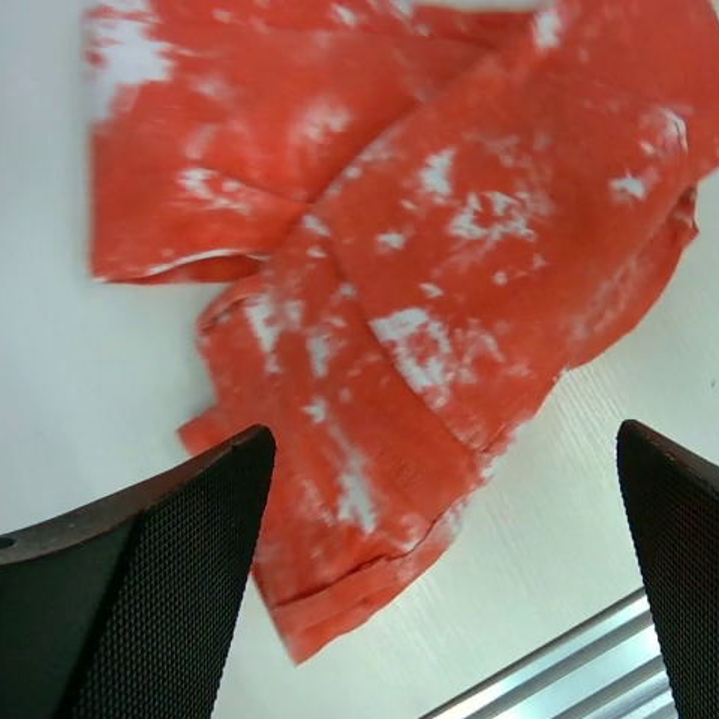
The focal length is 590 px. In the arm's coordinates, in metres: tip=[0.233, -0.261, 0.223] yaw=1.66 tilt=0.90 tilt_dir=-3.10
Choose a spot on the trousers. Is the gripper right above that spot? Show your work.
Trousers: pixel (421, 255)
Spot straight below the gripper: (426, 407)
Gap right in the picture ≈ -0.002 m
Gap up in the picture ≈ 0.070 m
Picture right, in the arm's axes = (cos(yaw), sin(yaw)) = (cos(1.66), sin(1.66)) = (-0.089, 0.996)
Picture up, in the arm's axes = (-sin(yaw), cos(yaw)) = (-0.996, -0.089)
Move = gap right × picture right + gap up × picture up = -0.002 × (-0.089, 0.996) + 0.070 × (-0.996, -0.089) = (-0.070, -0.008) m
Goal = tip + move = (0.233, -0.261) + (-0.070, -0.008) = (0.163, -0.269) m
Length of the move = √((-0.070)² + (-0.008)²) = 0.070 m
Lined up (within 0.02 m)? 0.070 ≥ 0.02, so no
